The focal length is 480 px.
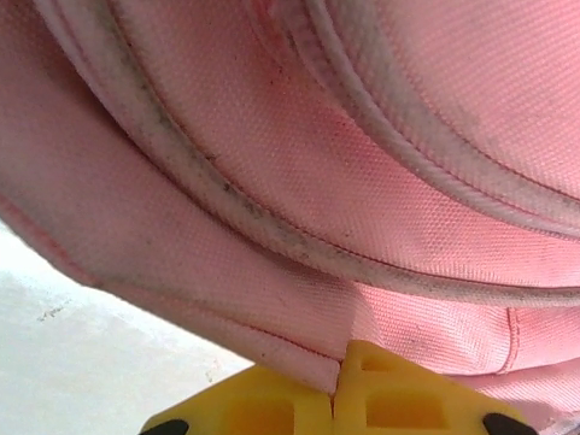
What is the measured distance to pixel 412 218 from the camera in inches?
3.40

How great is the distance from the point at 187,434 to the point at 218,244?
2.6cm

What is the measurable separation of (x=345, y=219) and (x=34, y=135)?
4.8 centimetres

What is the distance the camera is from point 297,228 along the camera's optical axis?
0.080m

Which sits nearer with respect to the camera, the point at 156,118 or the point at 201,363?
the point at 156,118

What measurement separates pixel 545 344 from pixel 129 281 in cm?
11.4

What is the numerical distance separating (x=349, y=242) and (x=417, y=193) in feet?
0.053

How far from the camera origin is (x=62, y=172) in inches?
2.61

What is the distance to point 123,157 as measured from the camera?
71 millimetres

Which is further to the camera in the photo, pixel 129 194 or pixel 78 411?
pixel 78 411

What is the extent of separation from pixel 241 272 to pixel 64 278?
0.094m

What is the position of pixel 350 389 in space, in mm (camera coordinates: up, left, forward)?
(-26, -9, 72)

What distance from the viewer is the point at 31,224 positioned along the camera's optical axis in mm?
67

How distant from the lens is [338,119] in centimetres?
7.9

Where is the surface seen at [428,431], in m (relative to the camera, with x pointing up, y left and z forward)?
(-0.028, -0.018, 0.061)

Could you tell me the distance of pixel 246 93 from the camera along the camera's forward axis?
7.2 centimetres

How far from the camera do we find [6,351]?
148 millimetres

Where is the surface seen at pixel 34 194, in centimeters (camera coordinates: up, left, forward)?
(0.3, 3.4, 6.6)

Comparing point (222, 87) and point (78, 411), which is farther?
point (78, 411)

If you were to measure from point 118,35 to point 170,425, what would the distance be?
0.052 meters

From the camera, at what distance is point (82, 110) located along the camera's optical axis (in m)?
0.069
